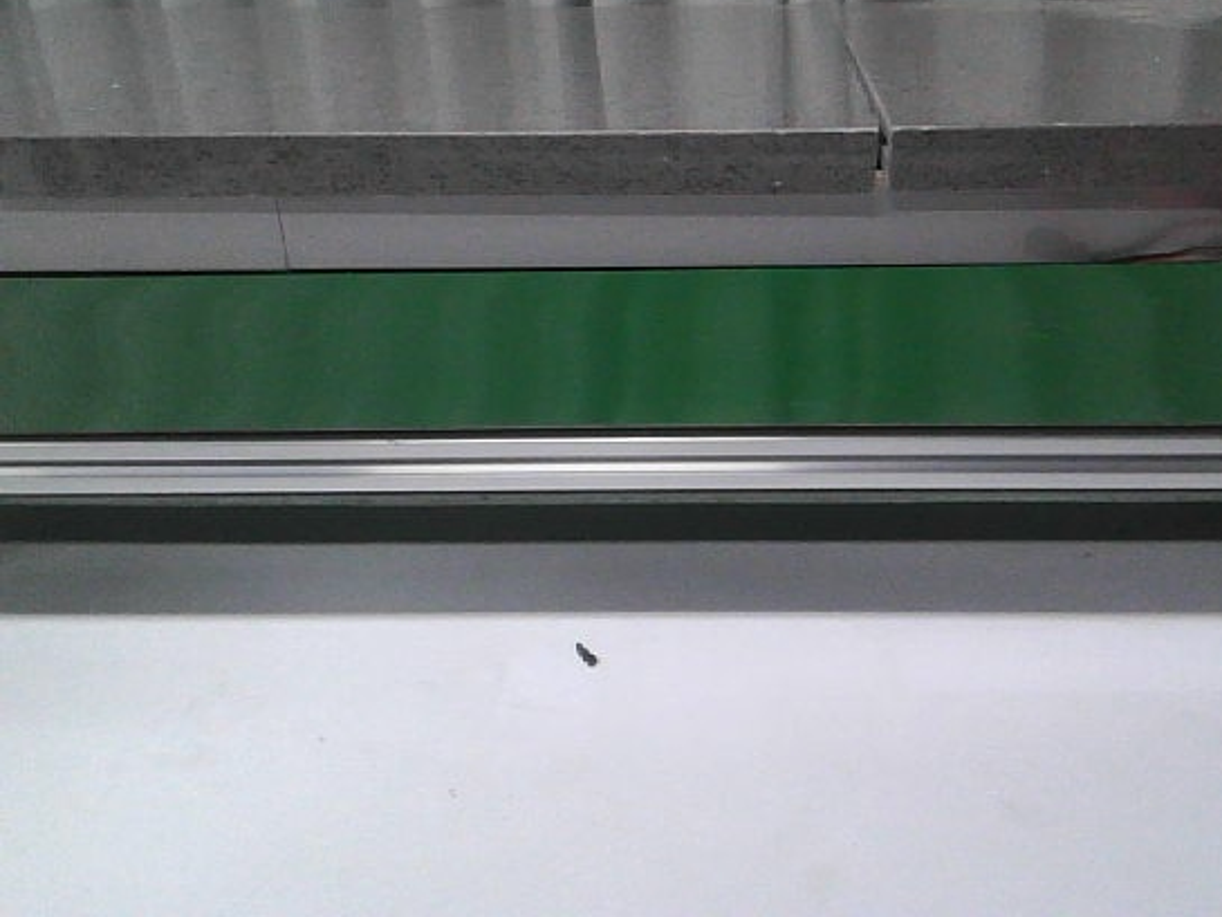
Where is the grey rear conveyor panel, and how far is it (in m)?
(445, 232), 0.689 m
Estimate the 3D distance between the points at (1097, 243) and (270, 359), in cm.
48.6
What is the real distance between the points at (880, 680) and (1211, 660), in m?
0.107
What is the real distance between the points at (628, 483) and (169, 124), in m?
0.453
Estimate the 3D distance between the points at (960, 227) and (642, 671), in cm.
40.8
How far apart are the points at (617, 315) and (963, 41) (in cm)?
96.6
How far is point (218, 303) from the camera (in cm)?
47.1
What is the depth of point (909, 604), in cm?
38.4
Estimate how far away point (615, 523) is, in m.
0.433
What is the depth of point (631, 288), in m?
0.475
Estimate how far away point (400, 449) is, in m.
0.371
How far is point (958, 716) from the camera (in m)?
0.334
